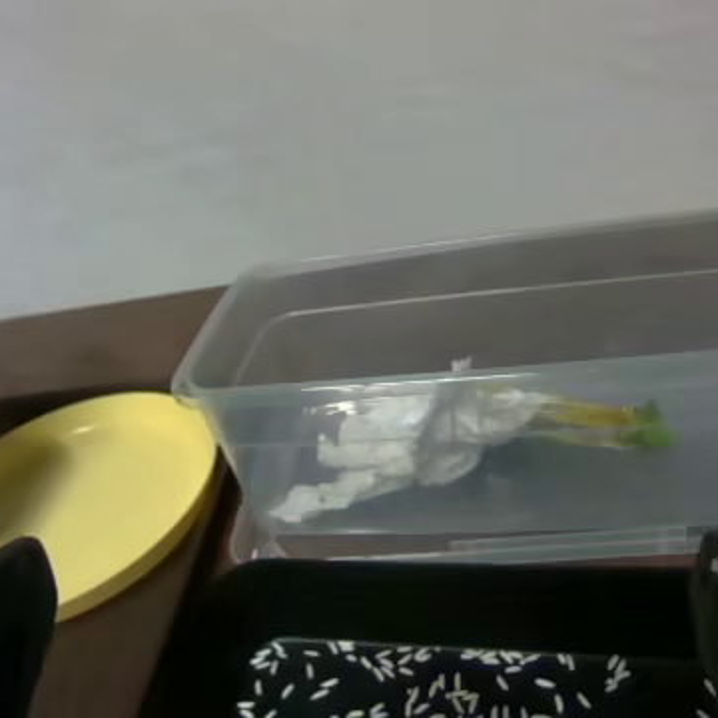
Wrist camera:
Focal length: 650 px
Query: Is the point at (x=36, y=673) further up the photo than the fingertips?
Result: No
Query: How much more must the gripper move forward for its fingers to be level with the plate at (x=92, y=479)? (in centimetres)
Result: 26.2cm
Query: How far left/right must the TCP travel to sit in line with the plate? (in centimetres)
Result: Left by 16.9cm
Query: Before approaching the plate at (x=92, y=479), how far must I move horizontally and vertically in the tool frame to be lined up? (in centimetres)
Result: Left by 16.9cm; down by 16.7cm
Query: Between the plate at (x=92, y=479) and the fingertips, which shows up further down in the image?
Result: The fingertips
